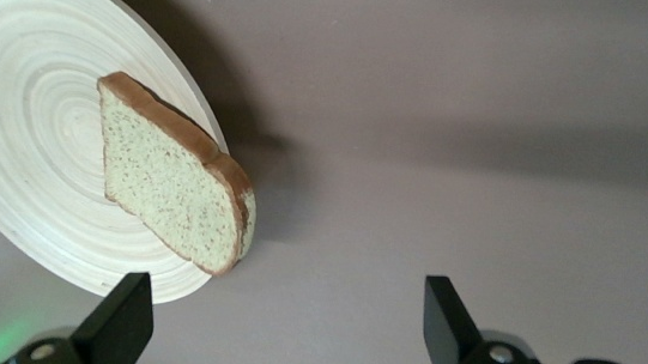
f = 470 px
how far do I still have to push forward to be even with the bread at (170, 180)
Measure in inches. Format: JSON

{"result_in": 5.6}

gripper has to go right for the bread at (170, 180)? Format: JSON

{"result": false}

